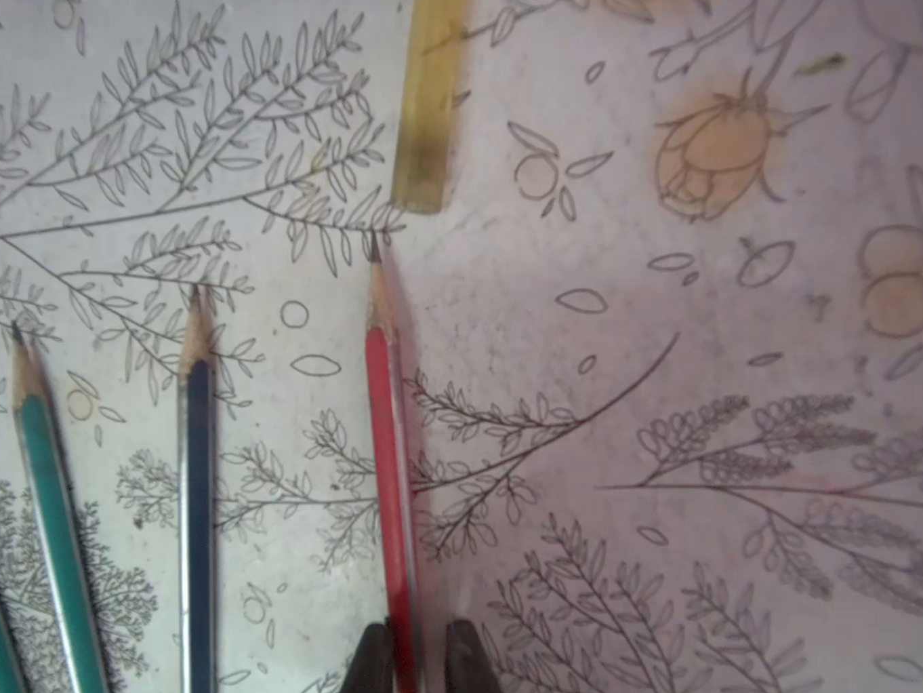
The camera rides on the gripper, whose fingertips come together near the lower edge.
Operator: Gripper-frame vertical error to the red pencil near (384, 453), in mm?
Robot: up 35 mm
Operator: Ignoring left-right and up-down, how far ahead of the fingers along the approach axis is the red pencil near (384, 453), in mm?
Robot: around 18 mm
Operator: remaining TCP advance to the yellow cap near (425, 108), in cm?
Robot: around 3.9 cm
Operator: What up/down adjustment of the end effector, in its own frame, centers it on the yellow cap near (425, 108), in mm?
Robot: up 94 mm
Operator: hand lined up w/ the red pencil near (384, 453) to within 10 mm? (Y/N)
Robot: N
